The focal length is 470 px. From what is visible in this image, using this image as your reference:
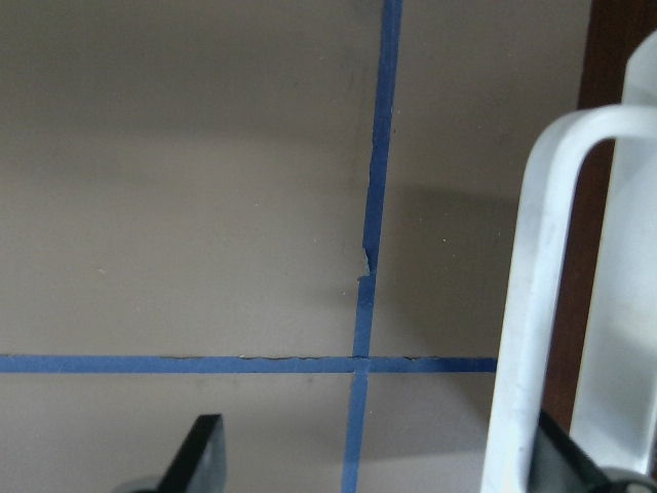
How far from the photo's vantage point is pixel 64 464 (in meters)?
0.265

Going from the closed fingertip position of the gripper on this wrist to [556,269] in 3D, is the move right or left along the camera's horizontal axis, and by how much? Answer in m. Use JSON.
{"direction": "right", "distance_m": 0.052}

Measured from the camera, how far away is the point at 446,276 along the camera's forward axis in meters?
0.283

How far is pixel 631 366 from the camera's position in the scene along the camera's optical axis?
0.152m

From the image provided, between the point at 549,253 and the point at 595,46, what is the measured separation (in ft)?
0.661

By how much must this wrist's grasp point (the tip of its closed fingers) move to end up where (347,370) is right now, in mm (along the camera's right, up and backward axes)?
(-3, -16, -124)

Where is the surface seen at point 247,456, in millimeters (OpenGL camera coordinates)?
(-52, -127, -284)

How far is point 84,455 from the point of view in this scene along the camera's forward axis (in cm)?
26.6

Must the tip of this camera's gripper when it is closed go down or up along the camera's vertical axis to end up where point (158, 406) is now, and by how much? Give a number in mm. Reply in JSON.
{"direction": "down", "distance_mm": 32}

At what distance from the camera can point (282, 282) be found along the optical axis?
26.6 centimetres

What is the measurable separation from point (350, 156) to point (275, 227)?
0.056m

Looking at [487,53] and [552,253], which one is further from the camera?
[487,53]

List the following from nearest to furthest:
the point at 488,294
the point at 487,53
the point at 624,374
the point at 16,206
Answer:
the point at 624,374 → the point at 16,206 → the point at 487,53 → the point at 488,294

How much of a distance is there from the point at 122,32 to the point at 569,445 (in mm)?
247

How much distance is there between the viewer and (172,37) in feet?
0.761

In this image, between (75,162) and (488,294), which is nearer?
(75,162)

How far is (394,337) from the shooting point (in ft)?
0.937

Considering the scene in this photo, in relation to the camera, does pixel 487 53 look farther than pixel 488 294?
No

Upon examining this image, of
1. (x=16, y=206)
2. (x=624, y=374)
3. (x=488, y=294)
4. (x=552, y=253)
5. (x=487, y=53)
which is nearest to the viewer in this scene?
(x=552, y=253)

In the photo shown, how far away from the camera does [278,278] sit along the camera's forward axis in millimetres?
265

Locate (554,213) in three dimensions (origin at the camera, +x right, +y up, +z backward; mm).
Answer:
(62, 8, -132)

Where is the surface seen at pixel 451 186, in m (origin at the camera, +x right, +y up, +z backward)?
(0.067, 0.033, -0.273)

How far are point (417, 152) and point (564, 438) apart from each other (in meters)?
0.174

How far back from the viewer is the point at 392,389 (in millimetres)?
292

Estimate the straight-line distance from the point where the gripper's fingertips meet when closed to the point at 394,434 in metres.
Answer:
0.155

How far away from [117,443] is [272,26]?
0.242m

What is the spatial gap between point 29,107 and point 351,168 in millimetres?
162
